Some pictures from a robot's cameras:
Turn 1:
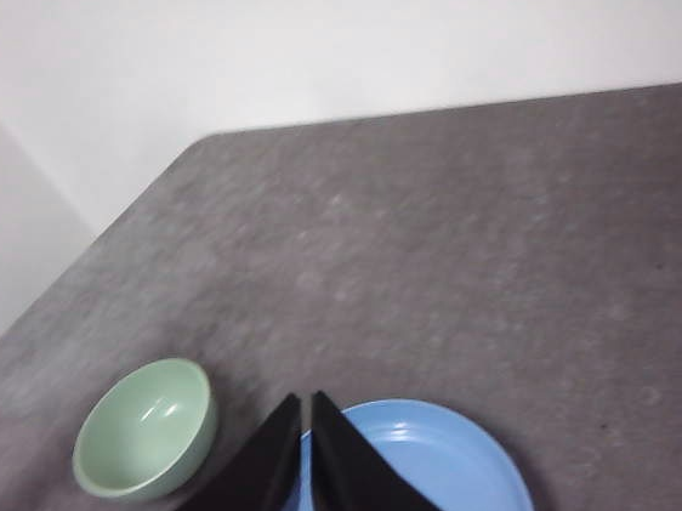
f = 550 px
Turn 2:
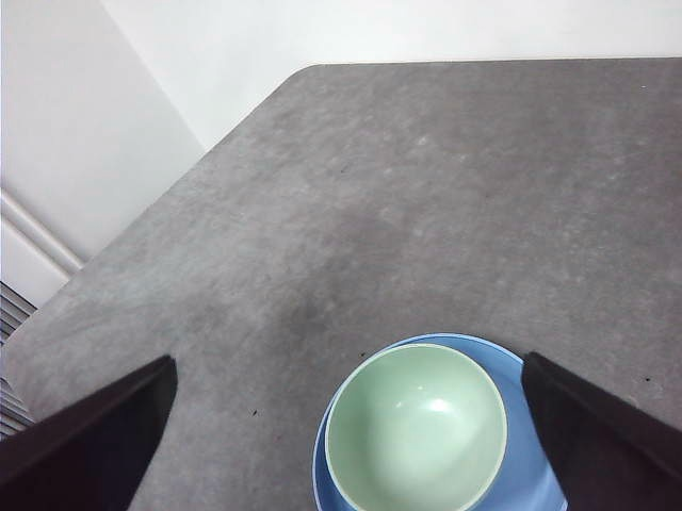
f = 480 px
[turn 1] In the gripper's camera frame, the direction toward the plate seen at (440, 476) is down.
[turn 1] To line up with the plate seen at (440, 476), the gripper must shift right.
